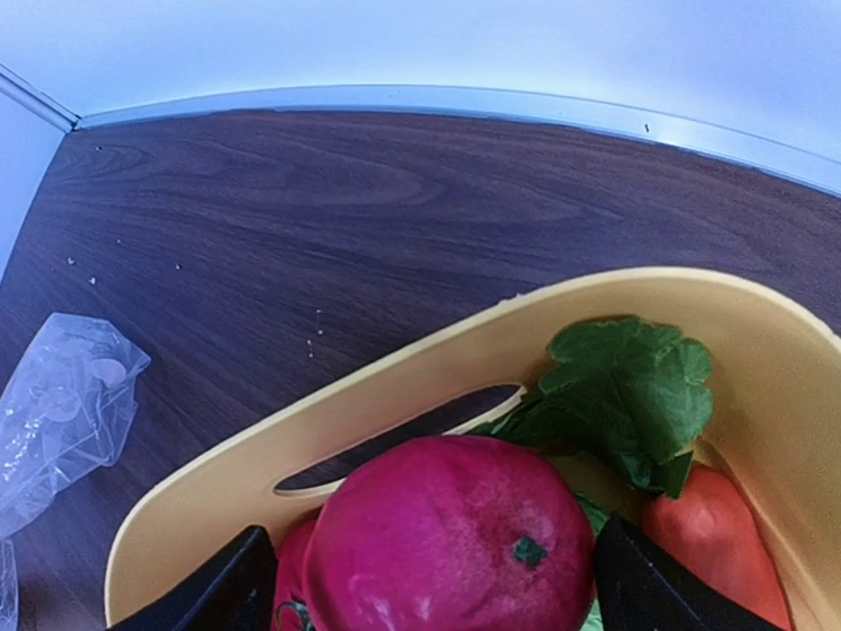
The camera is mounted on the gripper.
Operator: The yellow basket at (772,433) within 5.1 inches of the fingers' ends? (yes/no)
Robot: Yes.
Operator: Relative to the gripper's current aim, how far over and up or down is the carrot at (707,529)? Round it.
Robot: 4 inches right, 1 inch down.
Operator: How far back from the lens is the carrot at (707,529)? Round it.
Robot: About 4 inches.
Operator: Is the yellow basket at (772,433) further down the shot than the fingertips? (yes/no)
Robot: No.
